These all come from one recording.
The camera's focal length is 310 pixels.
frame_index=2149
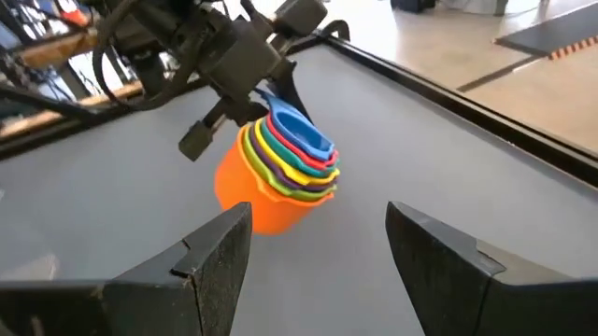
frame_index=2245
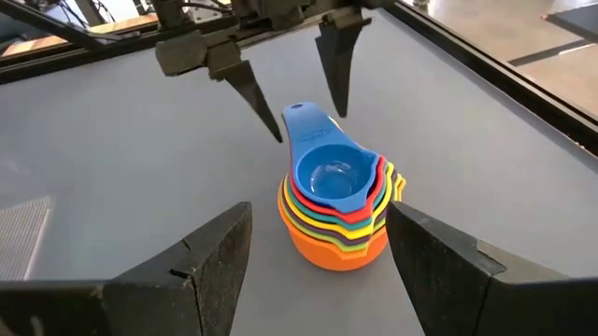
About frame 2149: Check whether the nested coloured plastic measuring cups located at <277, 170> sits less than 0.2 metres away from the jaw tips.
Yes.
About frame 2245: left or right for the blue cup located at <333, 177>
The blue cup located at <333, 177>? right.
